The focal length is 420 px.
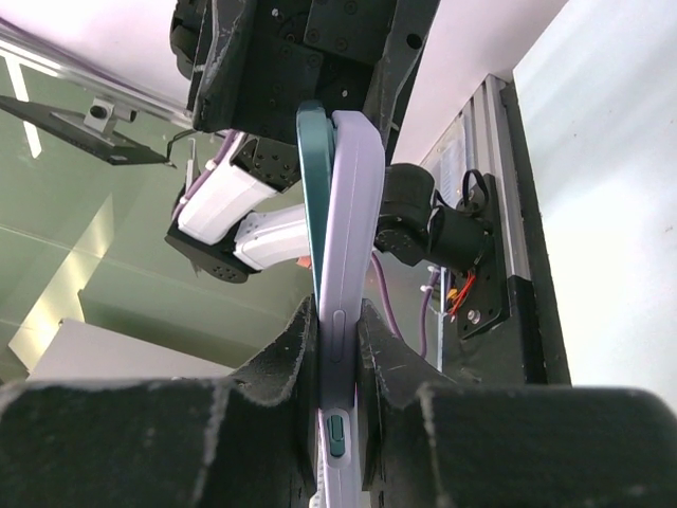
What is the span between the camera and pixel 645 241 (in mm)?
277

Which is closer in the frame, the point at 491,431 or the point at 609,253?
the point at 491,431

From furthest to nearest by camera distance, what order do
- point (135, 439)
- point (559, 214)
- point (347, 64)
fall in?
point (559, 214) > point (347, 64) > point (135, 439)

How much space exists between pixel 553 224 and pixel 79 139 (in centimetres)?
70.0

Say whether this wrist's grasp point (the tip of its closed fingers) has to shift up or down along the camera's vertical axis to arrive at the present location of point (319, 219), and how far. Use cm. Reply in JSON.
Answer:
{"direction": "up", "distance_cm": 2.7}

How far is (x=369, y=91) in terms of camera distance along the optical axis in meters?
0.204

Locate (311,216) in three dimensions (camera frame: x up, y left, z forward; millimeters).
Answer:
(11, 9, 112)

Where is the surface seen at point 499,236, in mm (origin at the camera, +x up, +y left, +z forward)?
(21, -165, 434)

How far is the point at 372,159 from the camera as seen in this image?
4.14 inches

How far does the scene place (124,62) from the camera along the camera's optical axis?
0.700 meters

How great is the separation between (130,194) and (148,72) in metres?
0.796

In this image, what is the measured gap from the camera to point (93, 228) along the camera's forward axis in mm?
1534

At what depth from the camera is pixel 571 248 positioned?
0.341 metres

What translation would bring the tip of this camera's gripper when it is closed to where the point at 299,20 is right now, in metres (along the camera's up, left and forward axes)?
(0.138, 0.021, 0.061)

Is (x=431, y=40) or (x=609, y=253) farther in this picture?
(x=431, y=40)

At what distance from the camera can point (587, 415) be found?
33 mm

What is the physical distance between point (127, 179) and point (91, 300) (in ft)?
2.799

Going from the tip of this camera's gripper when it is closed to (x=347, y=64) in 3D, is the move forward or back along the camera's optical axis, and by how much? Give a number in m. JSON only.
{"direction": "forward", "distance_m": 0.071}

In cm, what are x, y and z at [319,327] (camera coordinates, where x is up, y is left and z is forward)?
(-1.9, 0.6, 11.4)

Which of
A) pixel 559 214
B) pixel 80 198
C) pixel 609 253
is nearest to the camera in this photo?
pixel 609 253

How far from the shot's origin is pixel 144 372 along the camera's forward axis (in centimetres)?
193.6

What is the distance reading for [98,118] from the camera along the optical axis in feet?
2.440

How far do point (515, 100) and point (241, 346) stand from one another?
70.94 inches

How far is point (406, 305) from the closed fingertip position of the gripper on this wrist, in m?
0.473

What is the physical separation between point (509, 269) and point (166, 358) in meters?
1.965

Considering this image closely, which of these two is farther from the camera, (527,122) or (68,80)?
(68,80)

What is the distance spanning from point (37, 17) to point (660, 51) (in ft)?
2.784
